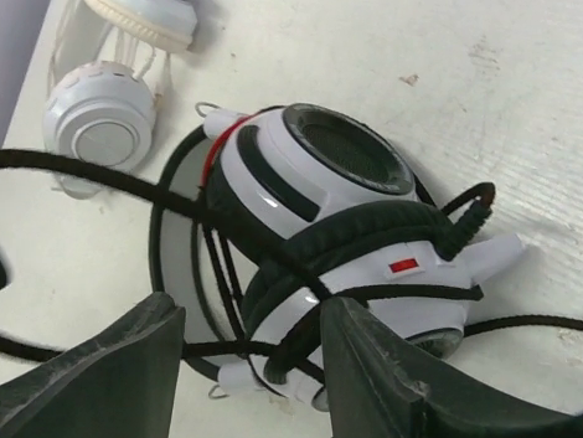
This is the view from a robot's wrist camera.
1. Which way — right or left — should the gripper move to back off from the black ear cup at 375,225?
left
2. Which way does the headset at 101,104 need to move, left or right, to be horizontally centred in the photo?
right
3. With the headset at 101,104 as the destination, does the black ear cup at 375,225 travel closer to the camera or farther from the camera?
farther
